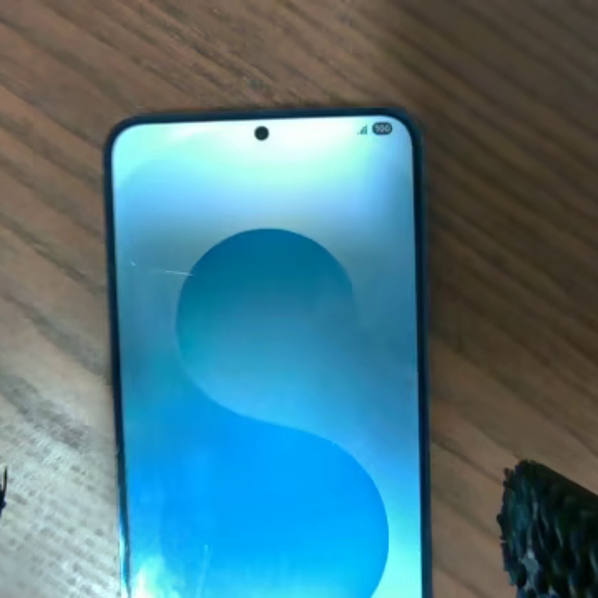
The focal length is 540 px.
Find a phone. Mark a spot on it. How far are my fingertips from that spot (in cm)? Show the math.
Where the fingertips would meet: pixel (244, 490), depth ≈ 9.5 cm
Phone: pixel (266, 200), depth ≈ 12.5 cm
Ahead = object depth - fingertip depth = 12.5 - 9.5 = 3.0 cm
Right of the fingertips ≈ 0.5 cm
Down from the fingertips ≈ -5.7 cm
Total distance = √(ahead² + right² + down²) = √(3.0² + 0.5² + (-5.7)²) = 6.5 cm
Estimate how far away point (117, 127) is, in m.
0.133
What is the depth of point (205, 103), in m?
0.133
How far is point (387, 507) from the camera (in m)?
0.129
